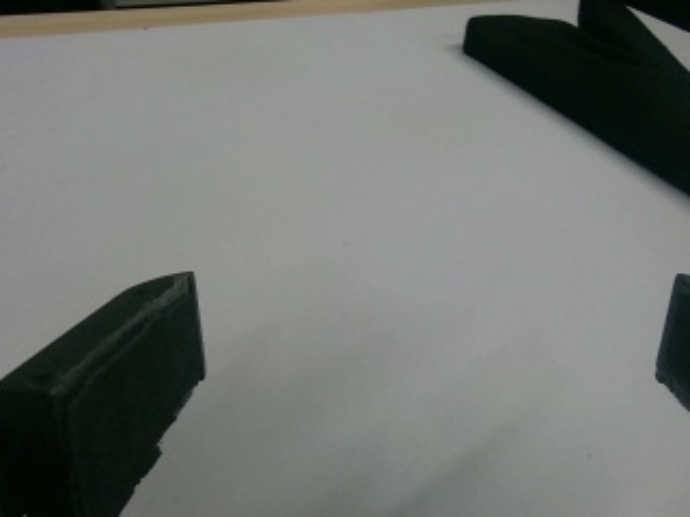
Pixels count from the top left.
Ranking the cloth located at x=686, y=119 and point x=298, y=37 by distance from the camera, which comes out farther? Point x=298, y=37
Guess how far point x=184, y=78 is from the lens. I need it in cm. 30.0 cm
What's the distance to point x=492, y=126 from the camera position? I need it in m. 0.305 m
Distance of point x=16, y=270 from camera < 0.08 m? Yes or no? No
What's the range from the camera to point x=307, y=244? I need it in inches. 8.2 in
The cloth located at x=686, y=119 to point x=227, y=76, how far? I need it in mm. 300 mm
